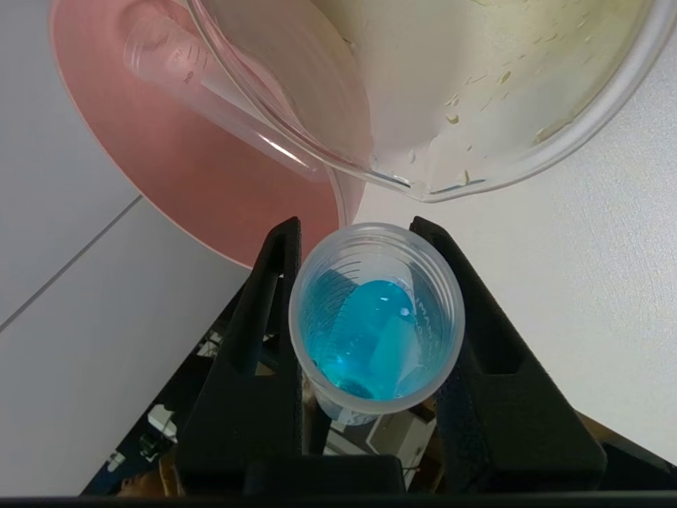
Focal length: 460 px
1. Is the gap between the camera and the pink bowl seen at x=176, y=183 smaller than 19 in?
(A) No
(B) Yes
B
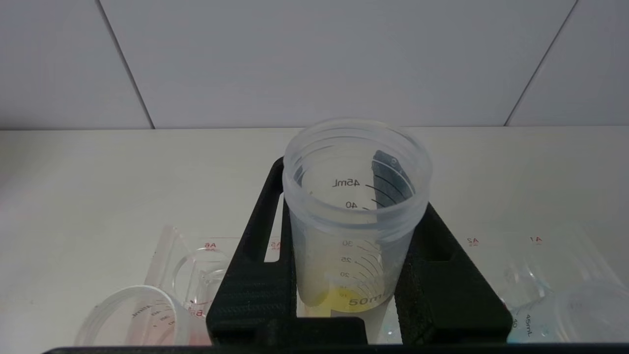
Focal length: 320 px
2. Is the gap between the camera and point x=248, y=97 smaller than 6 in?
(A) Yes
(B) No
B
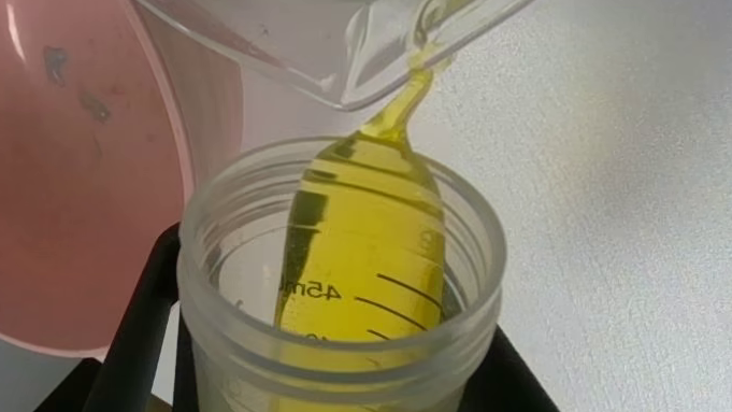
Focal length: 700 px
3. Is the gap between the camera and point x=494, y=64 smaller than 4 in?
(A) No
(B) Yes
A
